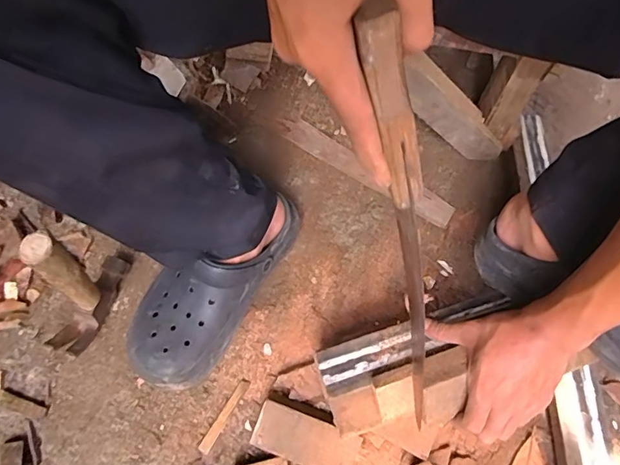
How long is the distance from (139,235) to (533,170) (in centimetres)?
55.1

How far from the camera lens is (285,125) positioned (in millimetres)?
735

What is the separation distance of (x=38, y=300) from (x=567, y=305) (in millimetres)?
602

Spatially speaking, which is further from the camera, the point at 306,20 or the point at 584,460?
the point at 584,460

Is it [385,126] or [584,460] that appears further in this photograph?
[584,460]

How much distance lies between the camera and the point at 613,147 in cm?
35.6

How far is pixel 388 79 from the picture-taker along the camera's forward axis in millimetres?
224

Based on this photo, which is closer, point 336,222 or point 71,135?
point 71,135

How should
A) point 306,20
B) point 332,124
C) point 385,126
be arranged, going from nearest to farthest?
point 306,20
point 385,126
point 332,124

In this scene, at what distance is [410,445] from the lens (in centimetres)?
51.3

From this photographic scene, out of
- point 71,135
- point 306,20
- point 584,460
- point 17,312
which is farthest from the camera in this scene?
point 17,312

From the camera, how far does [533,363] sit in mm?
404

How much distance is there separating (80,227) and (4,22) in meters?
0.427

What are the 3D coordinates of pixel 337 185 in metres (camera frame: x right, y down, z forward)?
(0.043, -0.070, 0.682)

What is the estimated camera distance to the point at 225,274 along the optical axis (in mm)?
535

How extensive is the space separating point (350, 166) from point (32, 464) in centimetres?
54.5

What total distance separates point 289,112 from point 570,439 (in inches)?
23.04

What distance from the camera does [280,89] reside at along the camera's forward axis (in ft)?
2.497

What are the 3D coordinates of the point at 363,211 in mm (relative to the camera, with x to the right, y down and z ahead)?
(81, -32, 668)

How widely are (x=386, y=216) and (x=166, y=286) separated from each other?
311mm

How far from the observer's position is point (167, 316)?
542mm

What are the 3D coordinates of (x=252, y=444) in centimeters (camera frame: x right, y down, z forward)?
(-6.3, 24.4, 54.4)

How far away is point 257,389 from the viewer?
0.578 meters
